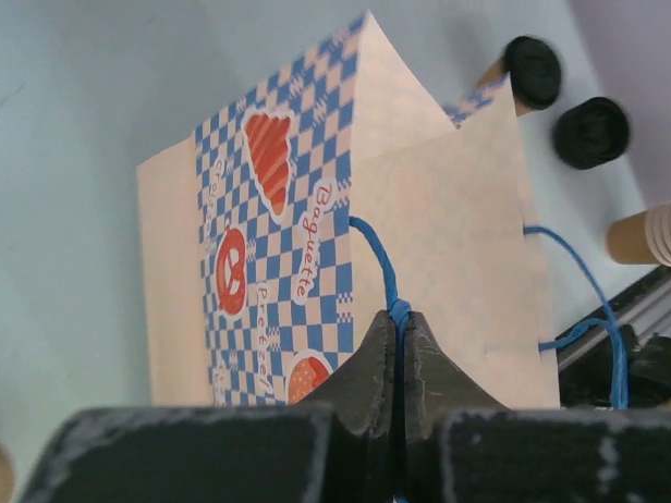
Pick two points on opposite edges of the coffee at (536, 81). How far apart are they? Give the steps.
Actual size ≈ 8.0 cm
Edge pixels: (500, 57), (557, 96)
Size in pixels = √((557 − 500)² + (96 − 57)²) = 69 px
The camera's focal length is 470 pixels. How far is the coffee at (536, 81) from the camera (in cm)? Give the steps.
Depth = focal length × actual size ÷ size in pixels = 470 × 8.0 ÷ 69 = 54.5 cm
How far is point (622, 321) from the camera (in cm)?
70.4
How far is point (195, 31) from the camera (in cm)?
47.0
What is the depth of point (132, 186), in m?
0.43
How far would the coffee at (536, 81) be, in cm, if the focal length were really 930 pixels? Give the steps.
Depth = focal length × actual size ÷ size in pixels = 930 × 8.0 ÷ 69 = 107.8 cm
